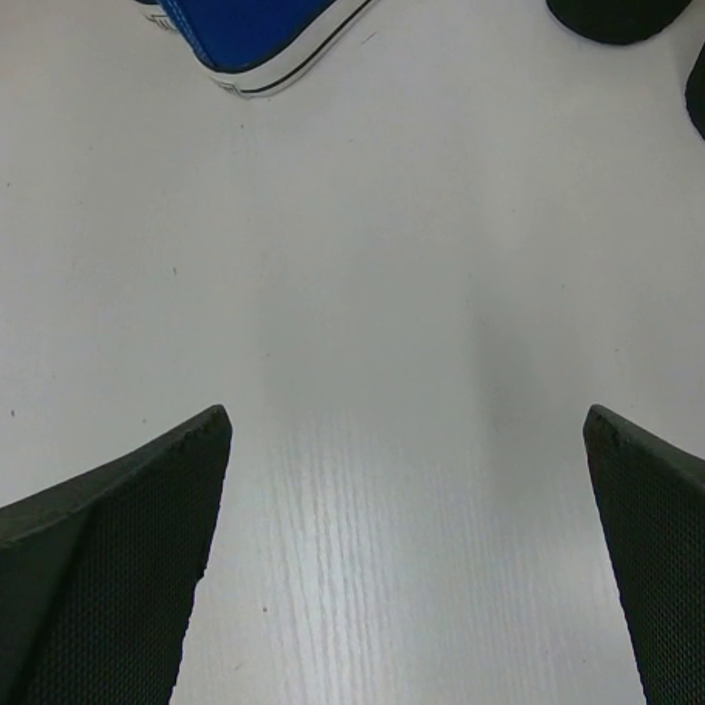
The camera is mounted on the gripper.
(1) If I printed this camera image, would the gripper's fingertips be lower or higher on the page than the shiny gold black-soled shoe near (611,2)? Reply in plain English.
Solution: In the camera image, the gripper's fingertips appear lower than the shiny gold black-soled shoe near (611,2).
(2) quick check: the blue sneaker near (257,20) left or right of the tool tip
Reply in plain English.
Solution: Left, as far as I can tell.
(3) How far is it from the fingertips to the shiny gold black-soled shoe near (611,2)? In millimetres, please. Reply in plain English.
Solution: Something like 229 millimeters.
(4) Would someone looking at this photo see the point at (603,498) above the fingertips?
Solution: No.
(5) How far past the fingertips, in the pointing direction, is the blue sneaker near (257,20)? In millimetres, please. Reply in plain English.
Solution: Approximately 227 millimeters.
